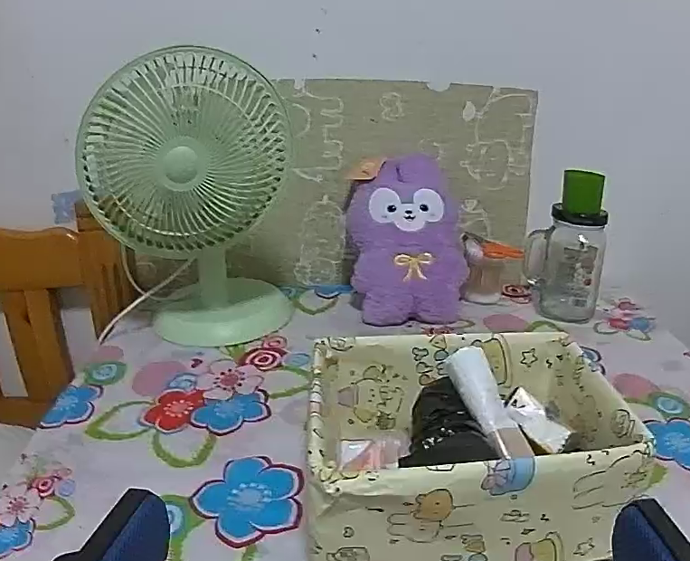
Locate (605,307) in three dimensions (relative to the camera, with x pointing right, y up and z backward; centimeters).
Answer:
(35.5, -3.1, -70.3)

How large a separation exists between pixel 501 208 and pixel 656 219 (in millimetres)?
263

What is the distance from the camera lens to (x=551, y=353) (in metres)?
0.405

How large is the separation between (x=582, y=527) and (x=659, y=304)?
2.186 feet

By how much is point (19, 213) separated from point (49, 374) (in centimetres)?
25.6

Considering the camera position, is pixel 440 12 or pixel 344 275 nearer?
pixel 440 12

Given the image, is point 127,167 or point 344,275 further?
point 344,275

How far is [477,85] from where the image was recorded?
0.702 m

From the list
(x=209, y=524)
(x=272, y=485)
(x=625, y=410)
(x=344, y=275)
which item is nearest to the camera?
(x=625, y=410)

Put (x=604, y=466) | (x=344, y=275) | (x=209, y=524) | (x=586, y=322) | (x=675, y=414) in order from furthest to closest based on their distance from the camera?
(x=344, y=275), (x=586, y=322), (x=675, y=414), (x=209, y=524), (x=604, y=466)

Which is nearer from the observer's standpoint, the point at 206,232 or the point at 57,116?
the point at 206,232

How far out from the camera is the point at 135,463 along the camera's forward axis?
41.3 centimetres

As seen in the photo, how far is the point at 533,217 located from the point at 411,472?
588mm

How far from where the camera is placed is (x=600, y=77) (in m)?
0.696

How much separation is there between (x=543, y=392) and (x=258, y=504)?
235mm

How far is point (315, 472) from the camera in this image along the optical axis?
263mm

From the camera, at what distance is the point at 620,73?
27.28 inches

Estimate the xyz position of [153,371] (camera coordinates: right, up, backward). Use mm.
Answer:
(-203, -92, -556)

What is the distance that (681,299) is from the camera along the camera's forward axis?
2.664 feet

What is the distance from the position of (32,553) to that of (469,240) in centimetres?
62.4

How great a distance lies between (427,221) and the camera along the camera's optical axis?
2.171ft

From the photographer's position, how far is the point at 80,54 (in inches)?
26.04

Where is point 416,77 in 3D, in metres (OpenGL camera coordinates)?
(0.090, 0.270, -0.699)
